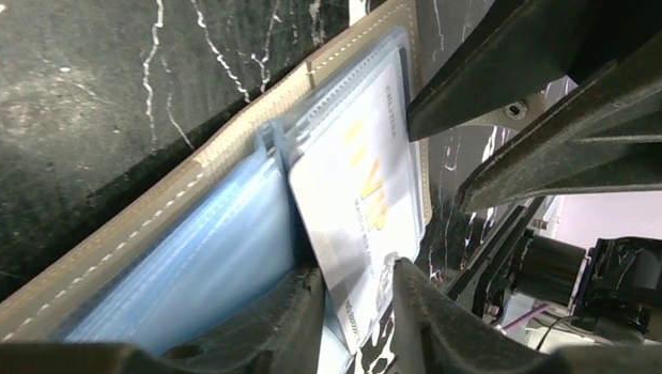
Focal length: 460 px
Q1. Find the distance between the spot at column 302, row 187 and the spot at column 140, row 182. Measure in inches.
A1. Approx. 1.5 in.

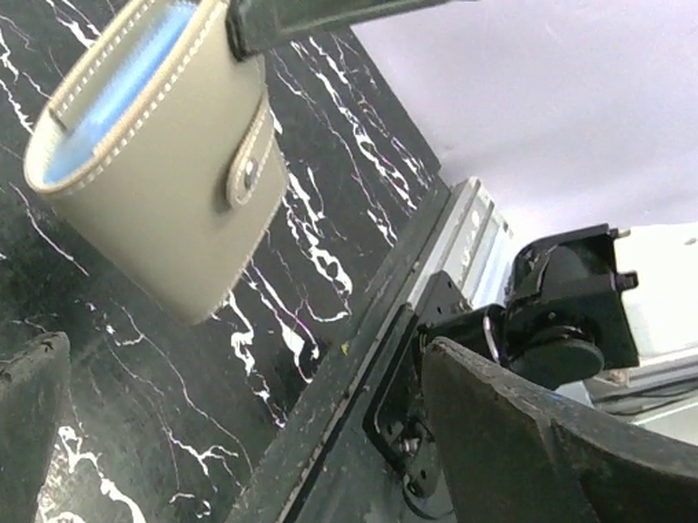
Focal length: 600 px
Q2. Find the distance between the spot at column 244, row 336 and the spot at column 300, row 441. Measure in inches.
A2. Approx. 2.6 in.

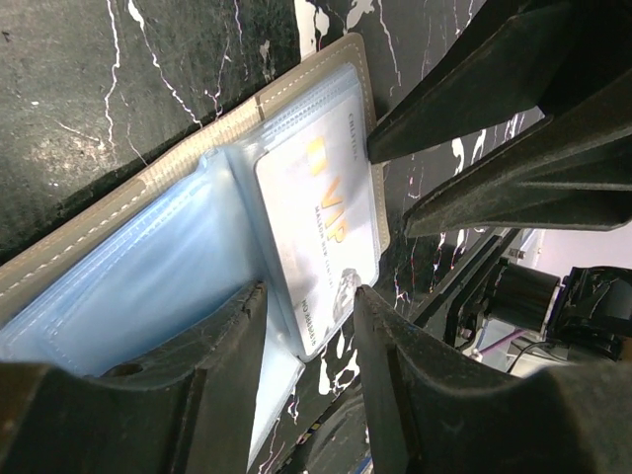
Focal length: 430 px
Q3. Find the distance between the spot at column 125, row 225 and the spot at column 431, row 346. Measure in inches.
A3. Approx. 2.9 in.

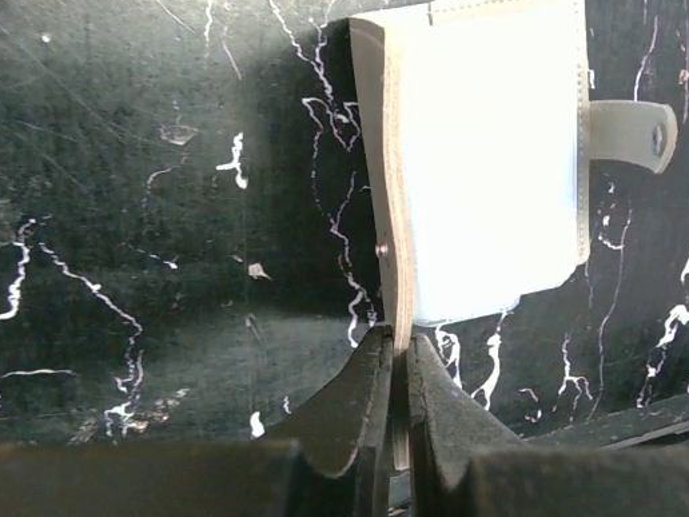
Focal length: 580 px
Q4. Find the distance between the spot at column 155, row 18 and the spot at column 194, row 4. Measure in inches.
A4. Approx. 0.4 in.

